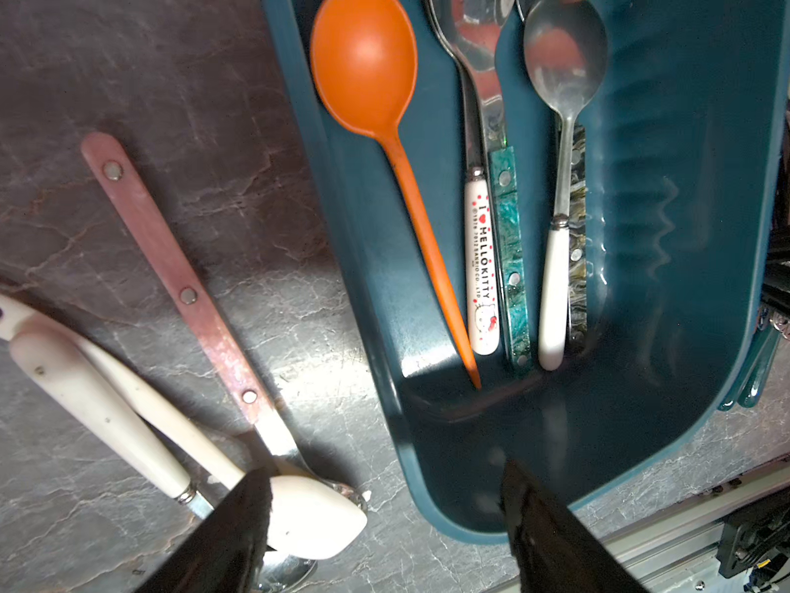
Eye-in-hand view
Input: Relative to the green marbled handle located at [515, 326], is steering to the right a move toward or away from it?
Output: toward
Input: If the plain white handle located at [555, 297] were pushed to the right in the image, would it end up nearer the photo's centre?
Output: no
